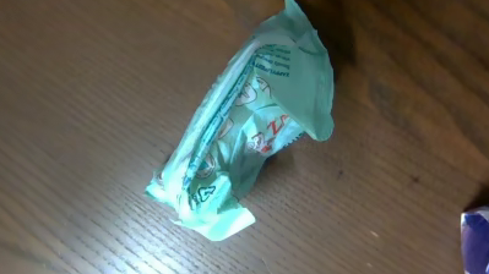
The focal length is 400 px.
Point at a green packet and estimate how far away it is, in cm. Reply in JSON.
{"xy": [238, 130], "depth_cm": 18.4}
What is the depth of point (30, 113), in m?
0.236
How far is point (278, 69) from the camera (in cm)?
16.2
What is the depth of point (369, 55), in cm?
19.8
